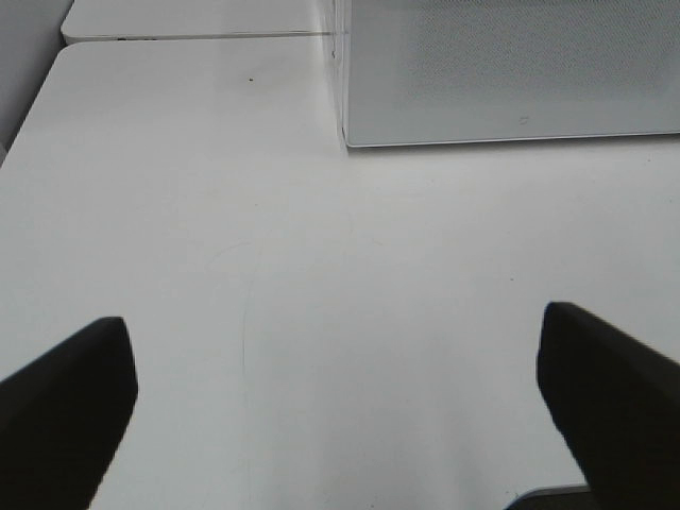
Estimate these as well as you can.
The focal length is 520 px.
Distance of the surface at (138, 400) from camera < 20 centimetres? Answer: nope
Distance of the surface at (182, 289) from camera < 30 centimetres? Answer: nope
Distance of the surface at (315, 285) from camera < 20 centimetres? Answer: nope
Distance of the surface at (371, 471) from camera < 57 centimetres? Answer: yep
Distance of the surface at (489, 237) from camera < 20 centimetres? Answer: nope
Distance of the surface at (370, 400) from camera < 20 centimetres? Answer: nope
